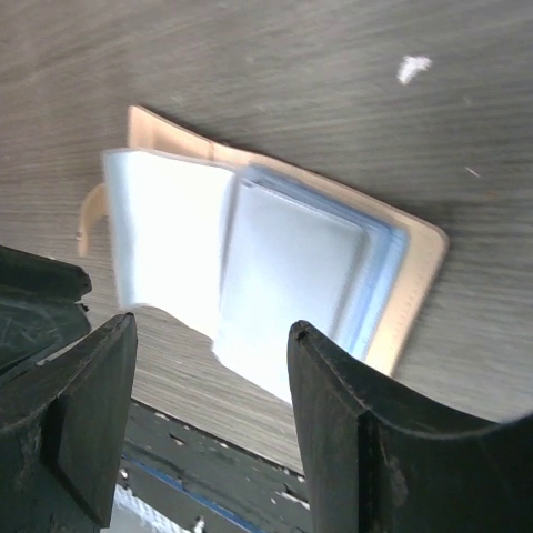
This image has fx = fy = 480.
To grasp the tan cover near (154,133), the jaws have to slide left.
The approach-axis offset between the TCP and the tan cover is 11.7 centimetres.
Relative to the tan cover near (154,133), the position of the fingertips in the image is lower.
